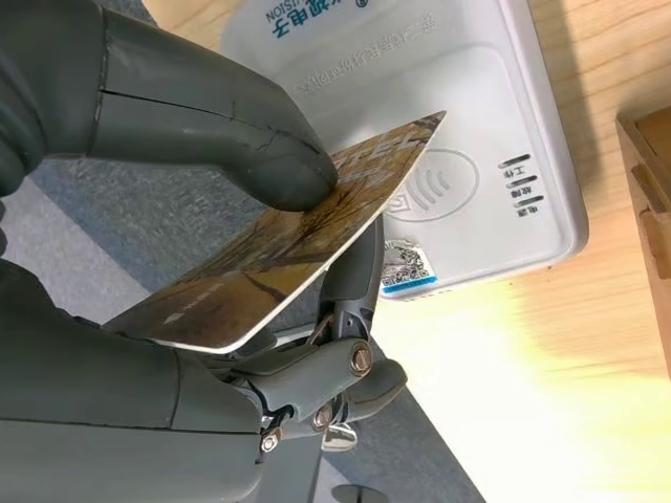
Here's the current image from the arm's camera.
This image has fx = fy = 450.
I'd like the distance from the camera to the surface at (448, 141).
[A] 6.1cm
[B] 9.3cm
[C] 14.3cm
[C] 14.3cm
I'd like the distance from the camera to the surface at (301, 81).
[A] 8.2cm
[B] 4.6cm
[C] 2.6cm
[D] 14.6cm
[D] 14.6cm
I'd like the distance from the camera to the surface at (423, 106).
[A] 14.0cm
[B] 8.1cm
[A] 14.0cm
